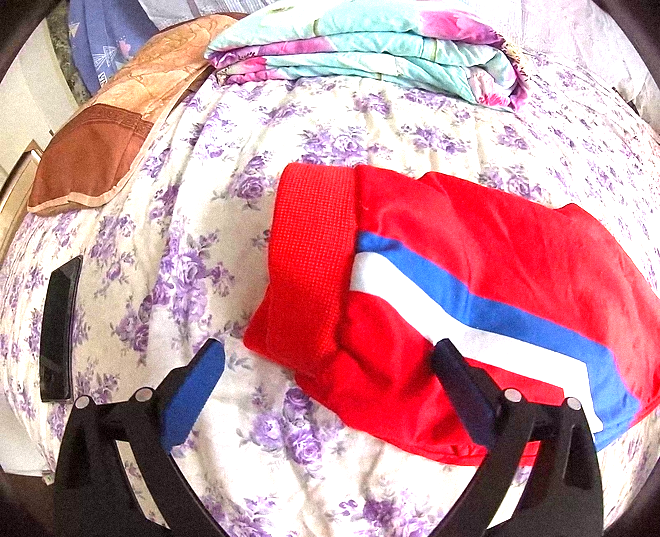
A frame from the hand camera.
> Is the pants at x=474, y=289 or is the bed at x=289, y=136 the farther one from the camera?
the bed
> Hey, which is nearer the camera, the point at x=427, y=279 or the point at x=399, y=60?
the point at x=427, y=279
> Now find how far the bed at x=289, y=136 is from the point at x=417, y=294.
6.9 inches
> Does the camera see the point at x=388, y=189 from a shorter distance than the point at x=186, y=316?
yes
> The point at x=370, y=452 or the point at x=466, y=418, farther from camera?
the point at x=370, y=452
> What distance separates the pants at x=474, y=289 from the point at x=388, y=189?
2.8 inches
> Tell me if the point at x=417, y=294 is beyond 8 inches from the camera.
no
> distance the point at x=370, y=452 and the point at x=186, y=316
5.1 inches
